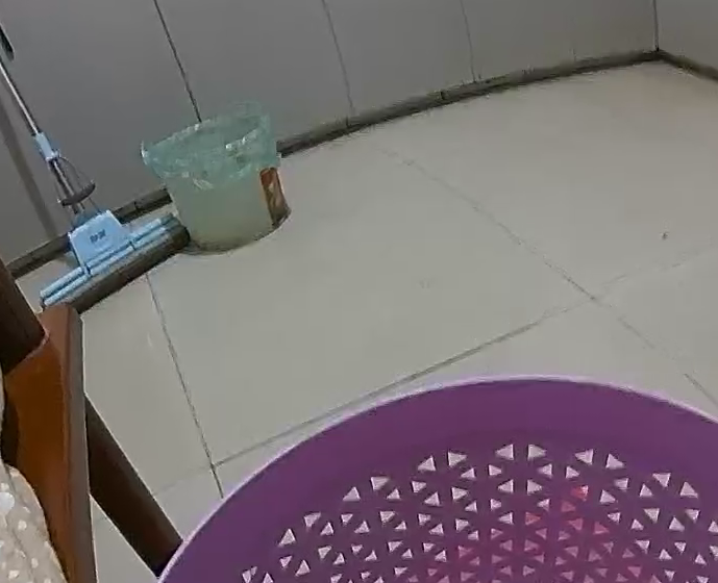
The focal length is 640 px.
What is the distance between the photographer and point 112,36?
130.6cm

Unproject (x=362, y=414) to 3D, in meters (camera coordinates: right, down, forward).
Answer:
(0.001, 0.039, 0.202)

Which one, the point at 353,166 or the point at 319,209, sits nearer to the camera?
the point at 319,209

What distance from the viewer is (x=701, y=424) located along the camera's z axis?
17.8 cm

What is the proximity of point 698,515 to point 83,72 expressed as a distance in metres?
1.46

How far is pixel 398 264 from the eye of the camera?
3.580 feet

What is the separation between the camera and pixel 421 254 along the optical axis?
3.627ft

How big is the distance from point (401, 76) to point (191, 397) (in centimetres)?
112.3

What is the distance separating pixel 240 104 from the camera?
4.986 feet

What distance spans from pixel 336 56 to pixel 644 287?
99.0 cm

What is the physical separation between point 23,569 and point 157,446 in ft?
2.38

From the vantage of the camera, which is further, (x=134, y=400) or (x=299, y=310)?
(x=299, y=310)

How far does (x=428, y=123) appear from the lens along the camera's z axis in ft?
5.38

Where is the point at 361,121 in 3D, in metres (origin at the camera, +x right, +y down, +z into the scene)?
(0.012, -0.461, 1.680)

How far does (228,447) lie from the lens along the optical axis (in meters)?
0.81

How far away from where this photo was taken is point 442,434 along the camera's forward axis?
21.4cm

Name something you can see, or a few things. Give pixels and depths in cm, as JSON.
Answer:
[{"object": "purple basket", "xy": [621, 506], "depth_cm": 21.0}]

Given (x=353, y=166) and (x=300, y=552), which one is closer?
(x=300, y=552)
